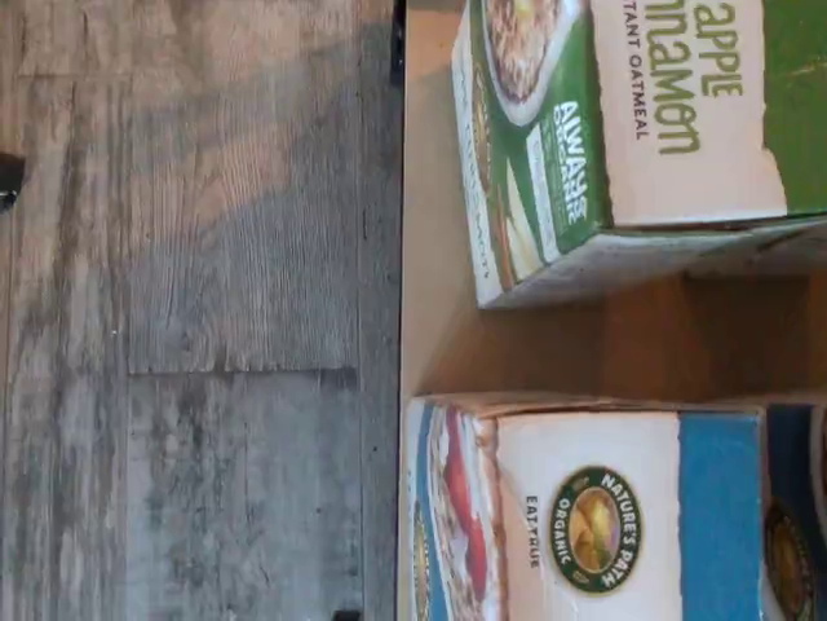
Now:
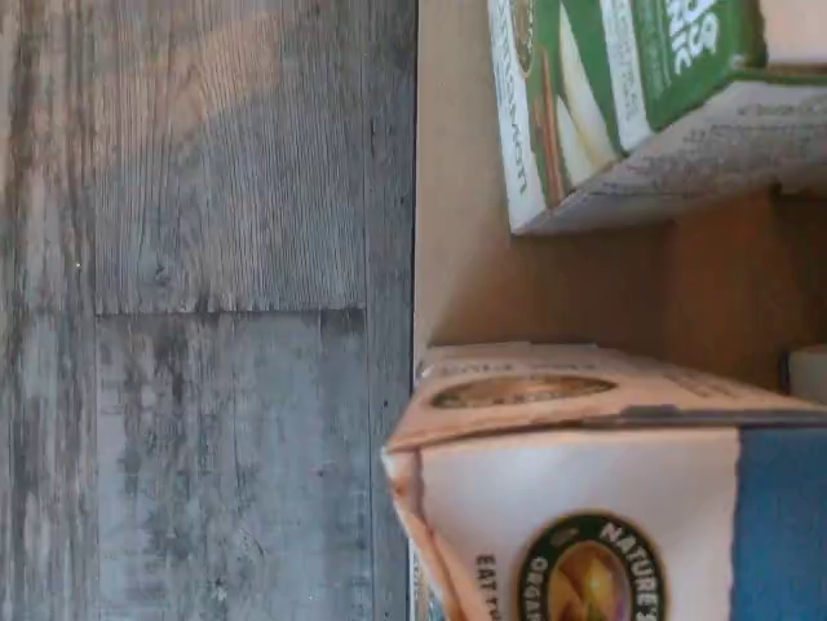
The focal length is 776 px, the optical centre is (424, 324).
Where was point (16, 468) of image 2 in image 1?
[54, 507]
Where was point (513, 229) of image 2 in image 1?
[480, 304]
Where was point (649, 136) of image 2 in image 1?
[559, 256]
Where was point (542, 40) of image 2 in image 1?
[496, 178]
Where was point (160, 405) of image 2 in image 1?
[182, 451]
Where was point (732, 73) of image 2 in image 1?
[595, 230]
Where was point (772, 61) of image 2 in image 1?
[616, 225]
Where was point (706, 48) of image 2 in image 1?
[582, 214]
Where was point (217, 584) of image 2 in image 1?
[228, 607]
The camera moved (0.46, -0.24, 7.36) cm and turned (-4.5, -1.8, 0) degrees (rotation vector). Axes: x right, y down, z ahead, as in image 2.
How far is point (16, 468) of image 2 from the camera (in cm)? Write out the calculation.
Match in image 1: (54, 507)
Lens distortion: small
With the camera's turn undone = (54, 507) rotated by (4.5, 1.8, 0) degrees = (89, 442)
Shift in x = 89 - 16 = 73 px
Pixels from centre = 89 - 424 = -335 px
Depth = (focal length * move right - pixels from centre * move ahead) / shift = (776 * 0.46 - (-335) * 7.36) / 73 = (356.96 - (-2465.6)) / 73 = 2822.56 / 73 = 38.7 cm
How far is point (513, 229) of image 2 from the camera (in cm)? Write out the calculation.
Match in image 1: (480, 304)
Lens distortion: small
With the camera's turn undone = (480, 304) rotated by (4.5, 1.8, 0) degrees = (505, 243)
Shift in y = 243 - 229 = 14 px
Pixels from centre = 243 - 324 = -81 px
Depth = (focal length * move down - pixels from centre * move ahead) / shift = (776 * (-0.24) - (-81) * 7.36) / 14 = (-186.24 - (-596.16)) / 14 = 409.92 / 14 = 29.3 cm
